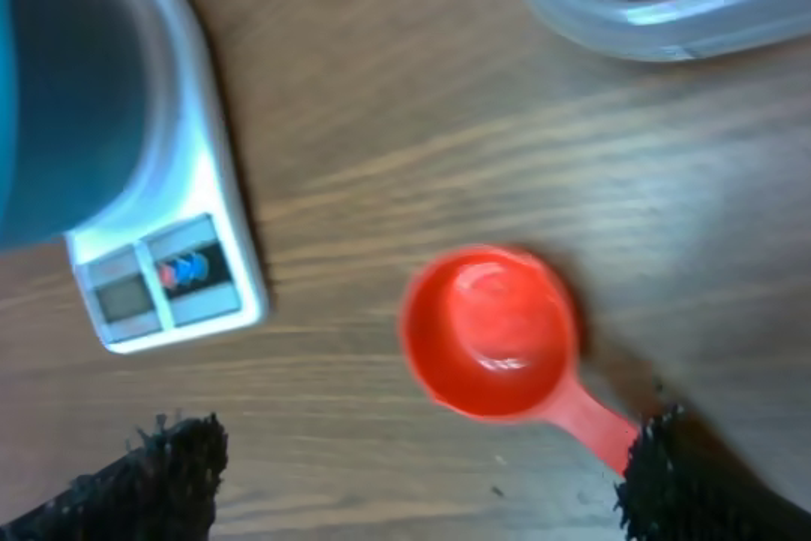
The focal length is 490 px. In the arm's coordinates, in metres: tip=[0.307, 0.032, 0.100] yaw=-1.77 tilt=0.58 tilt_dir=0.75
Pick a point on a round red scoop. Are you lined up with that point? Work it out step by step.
Round red scoop: pixel (490, 338)
Where the gripper would land: (549, 343)
Offset right in the image ≈ -0.024 m
Offset up in the image ≈ -0.002 m
Image right, in the arm's axes = (cos(yaw), sin(yaw)) = (cos(-1.77), sin(-1.77)) = (-0.198, -0.980)
Image up, in the arm's axes = (-sin(yaw), cos(yaw)) = (0.980, -0.198)
Move = offset right · image right + offset up · image up = -0.024 · (-0.198, -0.980) + (-0.002) · (0.980, -0.198) = (0.003, 0.024) m
New position = tip + move = (0.307, 0.032) + (0.003, 0.024) = (0.310, 0.056) m
Length of the move = √(0.003² + 0.024²) = 0.024 m
Lined up (within 0.02 m)? 0.024 ≥ 0.02, so no
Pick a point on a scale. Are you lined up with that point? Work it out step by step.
Scale: pixel (167, 271)
Where the gripper would land: (549, 343)
Offset right in the image ≈ -0.222 m
Offset up in the image ≈ 0.013 m
Image right, in the arm's axes = (cos(yaw), sin(yaw)) = (cos(-1.77), sin(-1.77)) = (-0.198, -0.980)
Image up, in the arm's axes = (-sin(yaw), cos(yaw)) = (0.980, -0.198)
Move = offset right · image right + offset up · image up = -0.222 · (-0.198, -0.980) + 0.013 · (0.980, -0.198) = (0.057, 0.215) m
New position = tip + move = (0.307, 0.032) + (0.057, 0.215) = (0.364, 0.247) m
Length of the move = √(0.057² + 0.215²) = 0.222 m
Lined up (within 0.02 m)? 0.222 ≥ 0.02, so no
